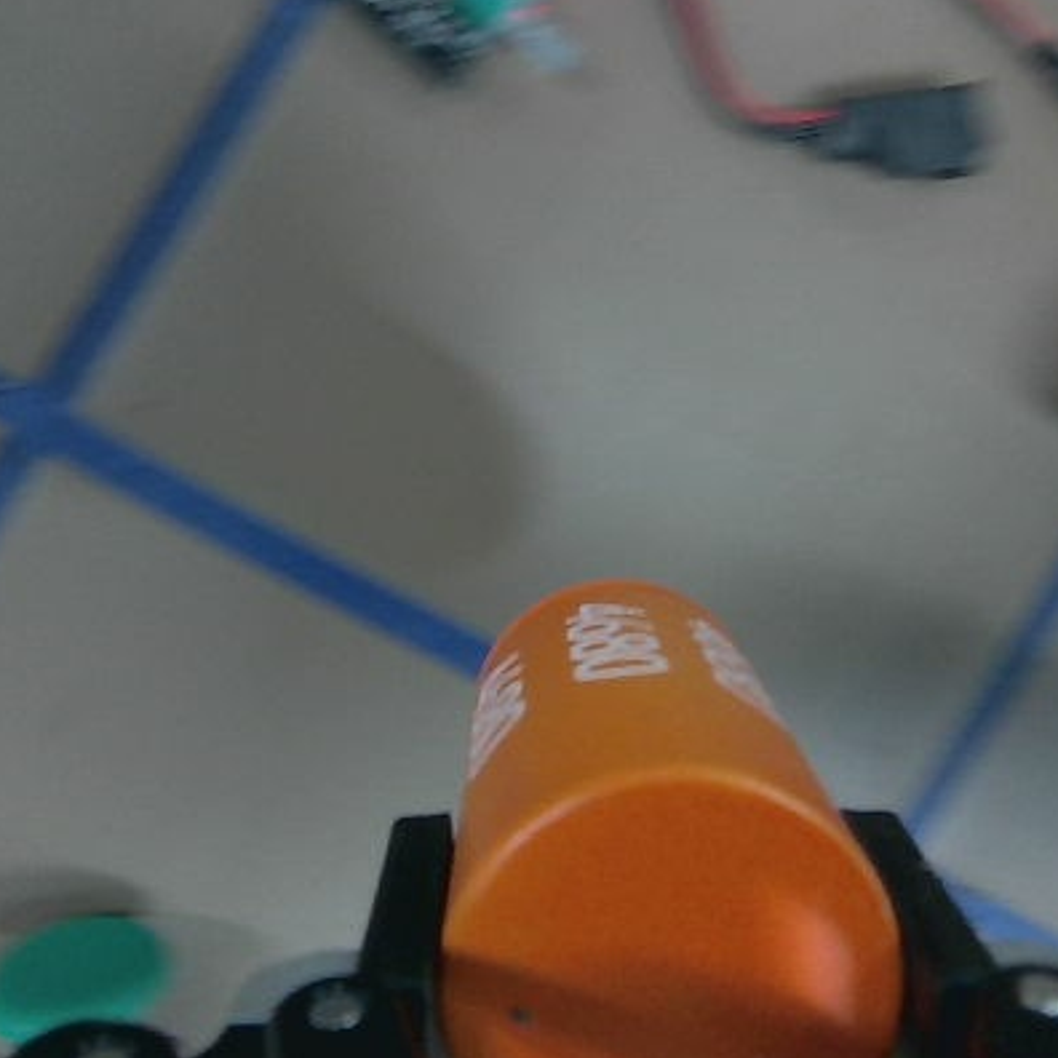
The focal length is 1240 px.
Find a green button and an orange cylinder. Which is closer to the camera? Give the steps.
Green button: pixel (86, 968), depth ≈ 25.8 cm
Orange cylinder: pixel (666, 901), depth ≈ 11.5 cm
Compare the depths: 11.5 < 25.8
Answer: orange cylinder
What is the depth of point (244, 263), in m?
0.27
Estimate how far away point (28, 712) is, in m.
0.27
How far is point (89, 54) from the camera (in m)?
0.26
